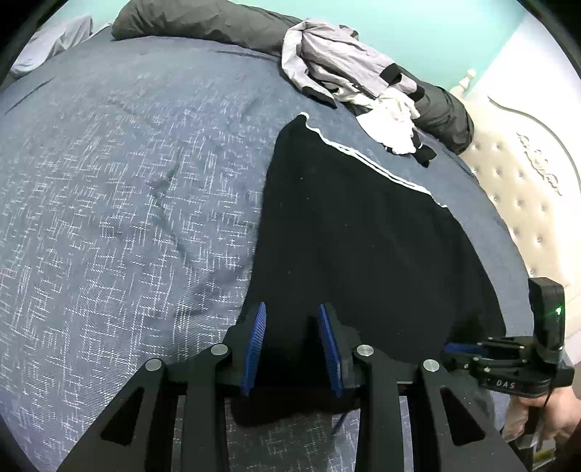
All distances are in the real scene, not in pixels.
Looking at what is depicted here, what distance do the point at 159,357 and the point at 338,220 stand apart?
0.180 metres

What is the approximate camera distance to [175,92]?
23.7 centimetres

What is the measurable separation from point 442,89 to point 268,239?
4.410 feet

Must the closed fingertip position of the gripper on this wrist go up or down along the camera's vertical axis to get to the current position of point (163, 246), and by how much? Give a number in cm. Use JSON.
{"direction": "up", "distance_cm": 3.6}

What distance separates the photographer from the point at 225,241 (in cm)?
16.4

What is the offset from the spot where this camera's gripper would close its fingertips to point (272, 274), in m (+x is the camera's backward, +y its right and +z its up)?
(-0.019, -0.013, 0.017)

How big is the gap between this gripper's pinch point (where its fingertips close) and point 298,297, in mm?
16

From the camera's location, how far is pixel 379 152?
0.402 meters

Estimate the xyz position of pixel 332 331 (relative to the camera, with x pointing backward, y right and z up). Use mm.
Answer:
(-89, 17, -35)

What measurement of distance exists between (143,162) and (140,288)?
0.116 meters

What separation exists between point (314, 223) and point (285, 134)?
136mm

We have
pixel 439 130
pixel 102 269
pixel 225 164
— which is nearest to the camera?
pixel 102 269

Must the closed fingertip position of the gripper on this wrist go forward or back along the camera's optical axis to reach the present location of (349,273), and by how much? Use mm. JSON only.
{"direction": "forward", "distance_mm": 46}

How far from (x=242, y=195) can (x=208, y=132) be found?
0.099 meters

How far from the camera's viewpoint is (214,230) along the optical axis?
0.163 m

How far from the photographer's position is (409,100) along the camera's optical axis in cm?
48.4

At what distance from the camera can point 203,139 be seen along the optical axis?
20.4 cm

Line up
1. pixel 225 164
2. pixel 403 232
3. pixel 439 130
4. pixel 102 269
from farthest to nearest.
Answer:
pixel 439 130, pixel 403 232, pixel 225 164, pixel 102 269

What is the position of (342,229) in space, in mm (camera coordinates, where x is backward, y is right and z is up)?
(-197, 46, 17)

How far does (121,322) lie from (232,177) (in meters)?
0.154

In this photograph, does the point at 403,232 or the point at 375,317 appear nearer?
the point at 375,317

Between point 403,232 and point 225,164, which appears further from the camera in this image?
point 403,232

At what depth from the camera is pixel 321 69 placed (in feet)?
1.598

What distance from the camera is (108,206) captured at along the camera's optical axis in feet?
0.412

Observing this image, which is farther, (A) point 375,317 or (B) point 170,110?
(B) point 170,110

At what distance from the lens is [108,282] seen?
0.106m

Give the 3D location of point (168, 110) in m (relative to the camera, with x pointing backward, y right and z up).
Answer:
(-0.207, -0.153, 0.172)
